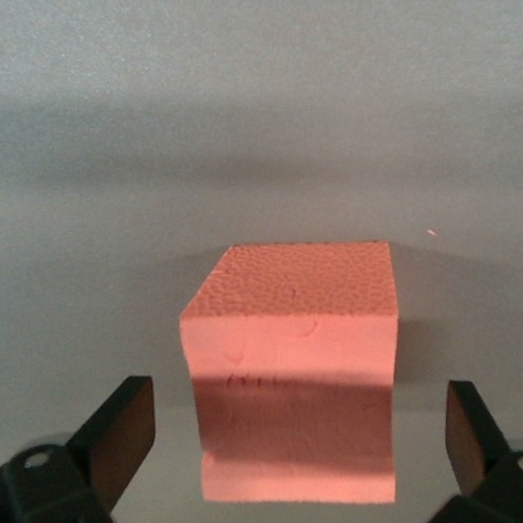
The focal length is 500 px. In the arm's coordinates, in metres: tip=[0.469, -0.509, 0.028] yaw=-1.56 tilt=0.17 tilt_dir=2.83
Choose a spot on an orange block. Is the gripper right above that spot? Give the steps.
Orange block: pixel (291, 371)
Going straight down, the gripper lands at: (301, 408)
Offset right in the image ~ 0.001 m
Offset up in the image ~ 0.029 m
Image right, in the arm's axes = (cos(yaw), sin(yaw)) = (cos(-1.56), sin(-1.56)) = (0.011, -1.000)
Image up, in the arm's axes = (-sin(yaw), cos(yaw)) = (1.000, 0.011)
Move = offset right * image right + offset up * image up = 0.001 * (0.011, -1.000) + 0.029 * (1.000, 0.011) = (0.029, -0.001) m
Target = tip + move = (0.469, -0.509) + (0.029, -0.001) = (0.498, -0.510) m
Length of the move = sqrt(0.029**2 + (-0.001)**2) = 0.029 m
Lined up (within 0.02 m)? 0.029 >= 0.02, so no
